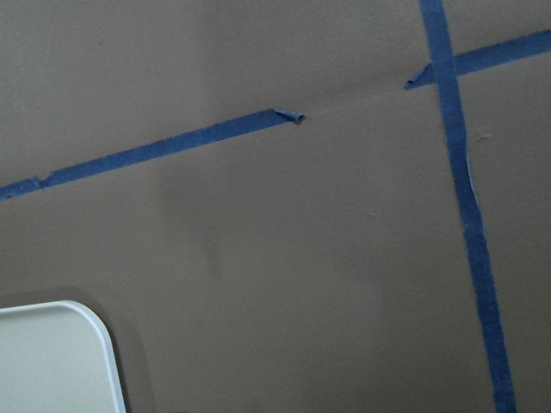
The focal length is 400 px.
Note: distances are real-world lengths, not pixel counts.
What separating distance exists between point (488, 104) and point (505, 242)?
0.222ft

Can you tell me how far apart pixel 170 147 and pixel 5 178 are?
14.1 centimetres

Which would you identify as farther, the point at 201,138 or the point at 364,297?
the point at 201,138

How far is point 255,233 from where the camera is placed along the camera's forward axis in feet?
0.771

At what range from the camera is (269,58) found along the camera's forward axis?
0.224 metres

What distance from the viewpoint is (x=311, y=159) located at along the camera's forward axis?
0.221 meters

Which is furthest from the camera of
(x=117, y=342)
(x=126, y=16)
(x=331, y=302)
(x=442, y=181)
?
(x=117, y=342)

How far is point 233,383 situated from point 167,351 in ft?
0.160

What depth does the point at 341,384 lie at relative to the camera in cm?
22.6

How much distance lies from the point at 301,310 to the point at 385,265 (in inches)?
2.15

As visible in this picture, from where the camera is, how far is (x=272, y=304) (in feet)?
0.773

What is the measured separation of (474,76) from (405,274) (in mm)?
105

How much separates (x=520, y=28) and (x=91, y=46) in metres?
0.247

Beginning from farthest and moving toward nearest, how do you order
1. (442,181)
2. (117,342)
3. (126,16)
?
(117,342)
(126,16)
(442,181)

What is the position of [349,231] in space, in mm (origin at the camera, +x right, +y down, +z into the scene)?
(40, 14, 218)

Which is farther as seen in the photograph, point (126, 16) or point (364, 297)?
point (126, 16)

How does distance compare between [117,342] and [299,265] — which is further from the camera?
[117,342]

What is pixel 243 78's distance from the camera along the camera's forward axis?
229 millimetres

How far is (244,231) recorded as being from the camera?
0.777 ft

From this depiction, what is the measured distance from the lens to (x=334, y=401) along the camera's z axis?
0.749 ft

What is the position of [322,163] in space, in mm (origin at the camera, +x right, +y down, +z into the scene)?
(25, -23, 219)

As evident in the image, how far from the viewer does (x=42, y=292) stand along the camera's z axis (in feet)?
0.947

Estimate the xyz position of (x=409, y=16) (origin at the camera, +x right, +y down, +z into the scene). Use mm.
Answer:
(67, -95, 200)
